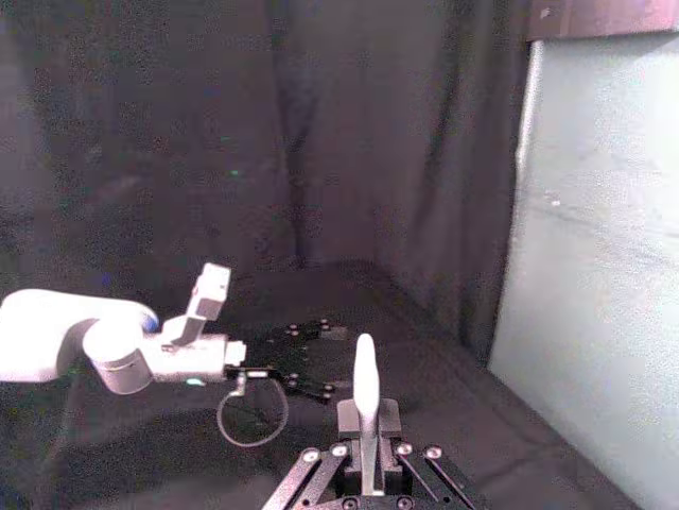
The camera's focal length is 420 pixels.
hey which is further back, the spot at pixel (266, 283) or the spot at pixel (44, 103)
Options: the spot at pixel (266, 283) | the spot at pixel (44, 103)
Answer:
the spot at pixel (266, 283)
Find out if the spot at pixel (537, 274) is farther than 0.4 m from the camera
Options: No | Yes
Answer:
Yes
what depth is the spot at pixel (526, 315) at
Options: 0.197 m | 0.336 m | 0.574 m | 0.980 m
Answer:
0.980 m
the depth at the spot at pixel (387, 305)?
Options: 1.566 m | 0.852 m | 0.464 m | 2.879 m
Answer:
0.852 m
distance from camera to the spot at pixel (412, 111)?
Options: 1.707 m | 0.877 m | 3.323 m
Answer:
0.877 m
Camera distance of the spot at pixel (416, 267)?
Options: 1.839 m | 1.052 m
Answer:
1.052 m
